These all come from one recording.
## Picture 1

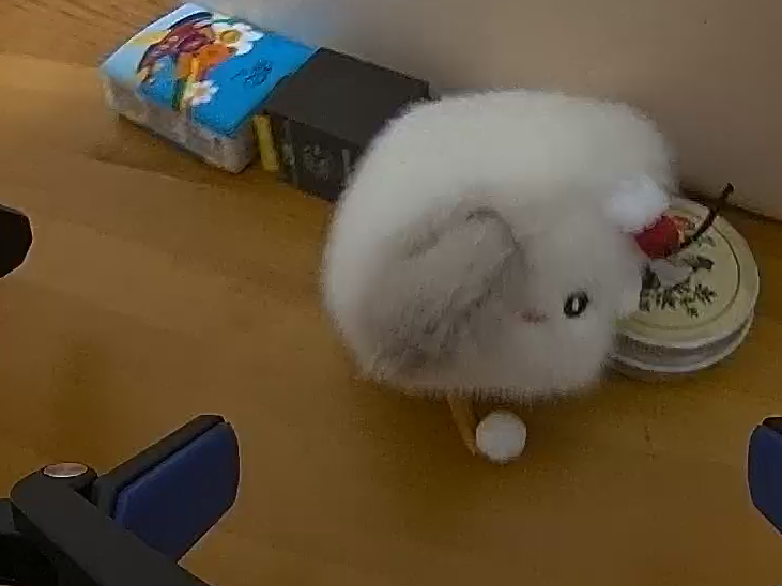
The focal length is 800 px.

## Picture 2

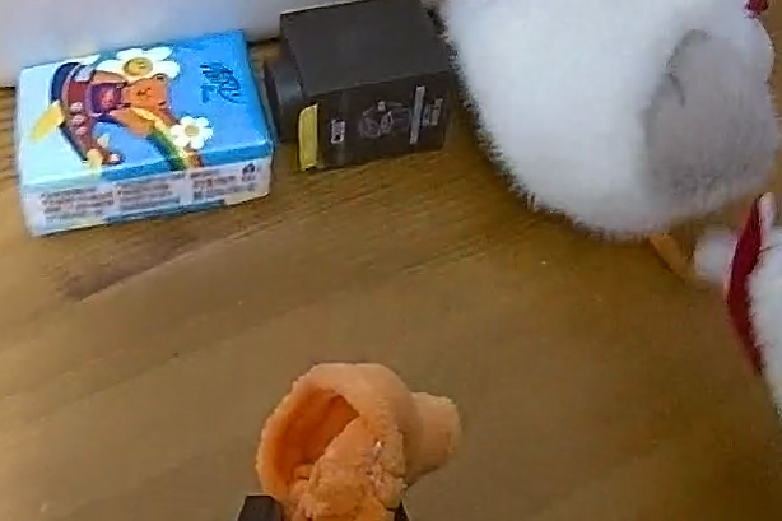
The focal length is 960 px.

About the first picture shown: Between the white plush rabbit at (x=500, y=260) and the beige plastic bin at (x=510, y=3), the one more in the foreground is the white plush rabbit.
